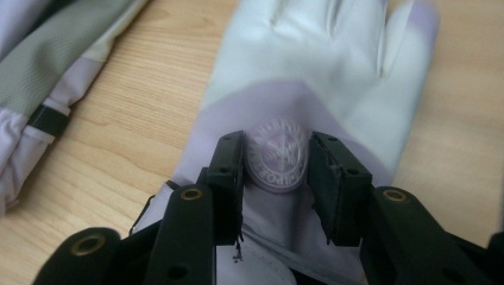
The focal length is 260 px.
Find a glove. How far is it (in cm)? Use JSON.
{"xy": [321, 69], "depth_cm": 15.3}
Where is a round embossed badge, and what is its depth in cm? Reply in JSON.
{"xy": [277, 139], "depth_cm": 10.6}
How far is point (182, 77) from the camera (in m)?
0.176
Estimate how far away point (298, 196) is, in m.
0.103
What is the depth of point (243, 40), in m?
0.168
